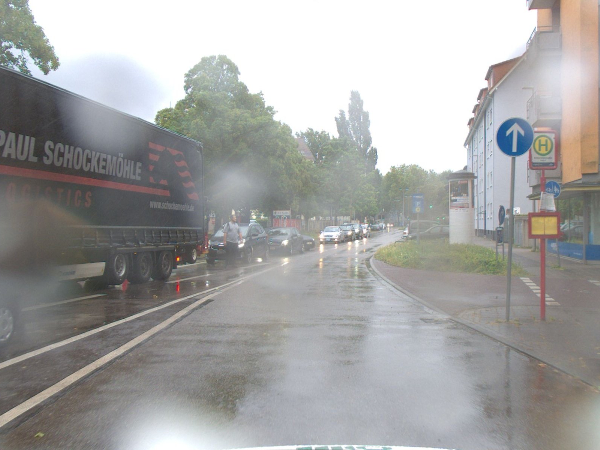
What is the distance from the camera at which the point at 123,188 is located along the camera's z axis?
14793 mm

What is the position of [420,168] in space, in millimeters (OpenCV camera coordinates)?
(1982, -880, 9899)

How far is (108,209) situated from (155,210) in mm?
2399

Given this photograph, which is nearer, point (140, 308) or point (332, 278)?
point (140, 308)

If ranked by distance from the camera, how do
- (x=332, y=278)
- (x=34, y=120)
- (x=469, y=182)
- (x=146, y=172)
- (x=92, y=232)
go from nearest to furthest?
(x=469, y=182) → (x=34, y=120) → (x=92, y=232) → (x=146, y=172) → (x=332, y=278)

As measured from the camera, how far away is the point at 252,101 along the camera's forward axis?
51683 millimetres

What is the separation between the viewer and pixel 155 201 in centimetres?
1637

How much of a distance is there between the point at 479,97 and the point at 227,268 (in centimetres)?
1594

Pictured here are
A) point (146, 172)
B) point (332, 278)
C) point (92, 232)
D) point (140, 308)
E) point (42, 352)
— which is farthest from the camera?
point (332, 278)

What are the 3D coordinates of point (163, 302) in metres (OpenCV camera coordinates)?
(-2.45, 1.33, 10.94)

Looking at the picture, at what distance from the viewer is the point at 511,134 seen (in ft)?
31.1

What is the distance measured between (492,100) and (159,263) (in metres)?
10.4

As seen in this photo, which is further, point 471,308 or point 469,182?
point 471,308

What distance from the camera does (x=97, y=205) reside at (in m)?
12.9

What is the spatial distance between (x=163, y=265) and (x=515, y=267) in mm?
10672

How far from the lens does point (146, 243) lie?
15.8 metres

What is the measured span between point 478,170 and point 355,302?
373 cm

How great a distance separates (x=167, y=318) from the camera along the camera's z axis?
9.45 meters

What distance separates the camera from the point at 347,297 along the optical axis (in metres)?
13.0

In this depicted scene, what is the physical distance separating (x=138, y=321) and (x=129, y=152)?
6730mm

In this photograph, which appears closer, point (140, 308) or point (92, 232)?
point (140, 308)

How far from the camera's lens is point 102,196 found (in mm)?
13507

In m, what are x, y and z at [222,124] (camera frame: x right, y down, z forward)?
(-4.05, -5.01, 31.73)
